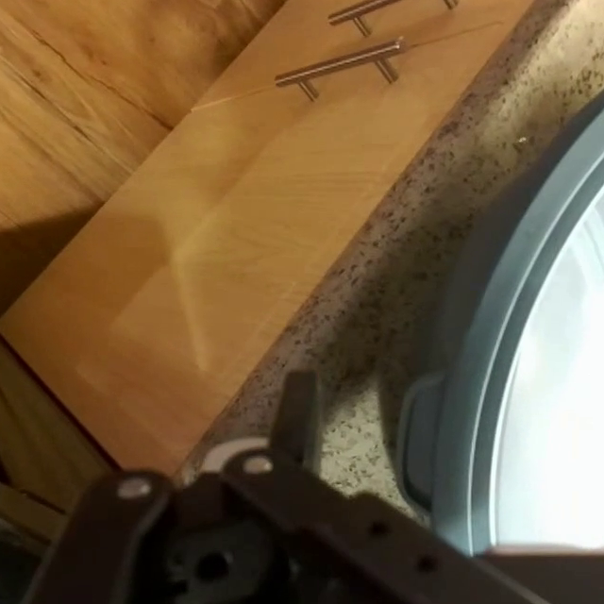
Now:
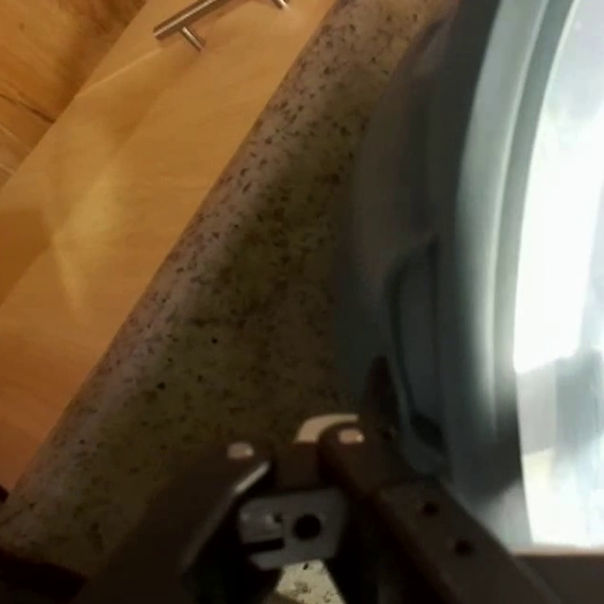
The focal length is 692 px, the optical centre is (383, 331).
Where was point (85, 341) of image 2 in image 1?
[201, 363]
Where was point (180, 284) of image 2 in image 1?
[297, 354]
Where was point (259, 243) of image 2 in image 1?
[358, 325]
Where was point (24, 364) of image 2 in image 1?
[145, 370]
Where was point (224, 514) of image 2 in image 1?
on the gripper
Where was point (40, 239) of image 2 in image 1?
[158, 250]
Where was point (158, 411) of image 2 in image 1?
hidden
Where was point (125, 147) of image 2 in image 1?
[241, 181]
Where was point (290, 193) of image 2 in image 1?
[387, 287]
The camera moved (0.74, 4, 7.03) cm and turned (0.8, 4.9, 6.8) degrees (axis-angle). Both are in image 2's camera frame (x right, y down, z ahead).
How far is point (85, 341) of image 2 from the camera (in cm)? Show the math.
Match in image 1: (201, 363)
Lens distortion: small
With the camera's turn undone = (201, 363) rotated by (-0.8, -4.9, -6.8) degrees = (142, 399)
Parallax in y = 399 - 341 = 58 px
Pixels from centre = 399 - 331 = 68 px
Depth = (focal length * move down - pixels from centre * move ahead) / parallax = (692 * 4 - 68 * 7.03) / 58 = (2768 - 478.04) / 58 = 2289.96 / 58 = 39.5 cm
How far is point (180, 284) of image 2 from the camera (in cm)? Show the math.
Match in image 1: (297, 354)
Lens distortion: small
With the camera's turn undone = (297, 354) rotated by (-0.8, -4.9, -6.8) degrees = (240, 378)
Parallax in y = 378 - 284 = 94 px
Pixels from centre = 378 - 331 = 47 px
Depth = (focal length * move down - pixels from centre * move ahead) / parallax = (692 * 4 - 47 * 7.03) / 94 = (2768 - 330.41) / 94 = 2437.59 / 94 = 25.9 cm
